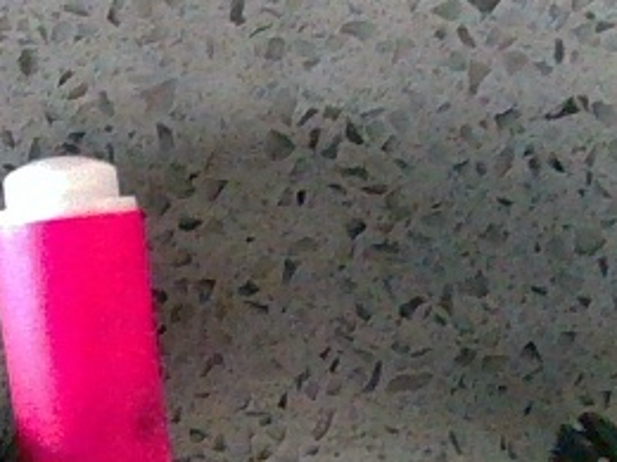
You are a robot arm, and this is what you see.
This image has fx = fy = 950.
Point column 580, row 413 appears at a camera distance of 107 mm.
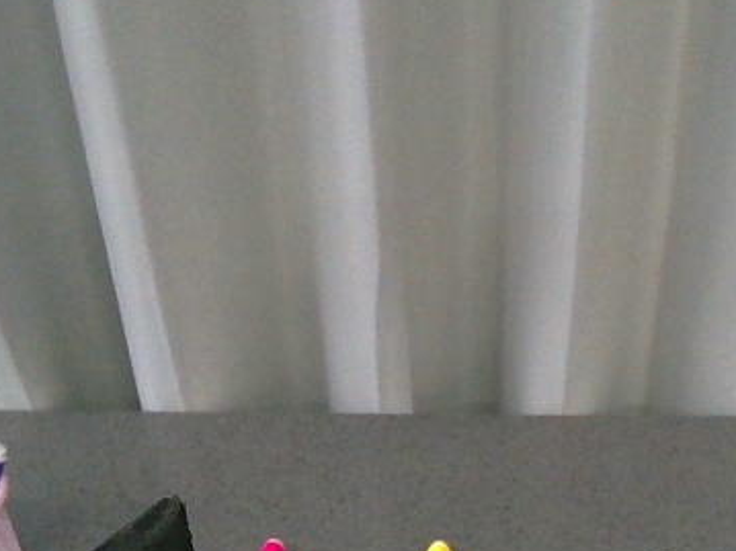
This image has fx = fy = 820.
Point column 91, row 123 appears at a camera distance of 556 mm.
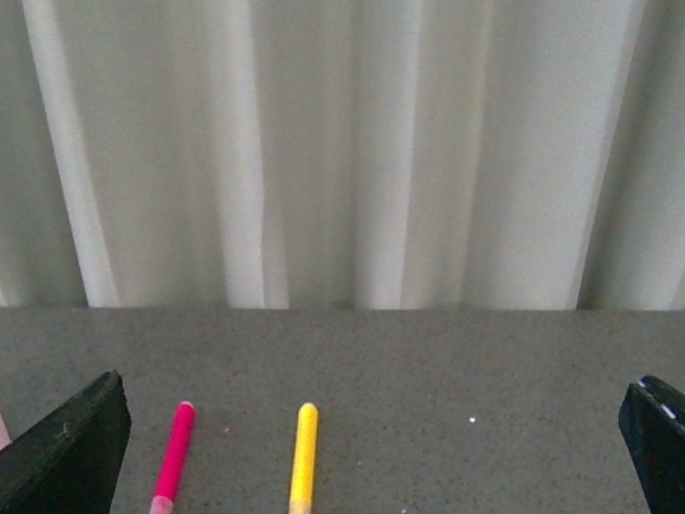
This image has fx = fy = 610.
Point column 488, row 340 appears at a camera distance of 607 mm.
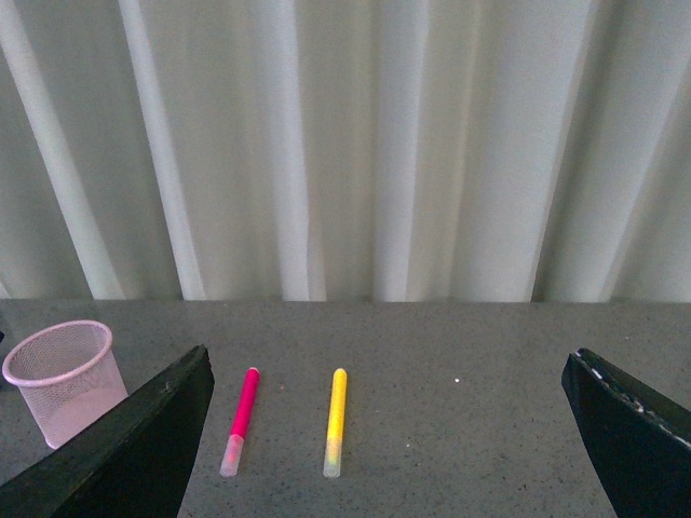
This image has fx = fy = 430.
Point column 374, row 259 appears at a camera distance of 670 mm.
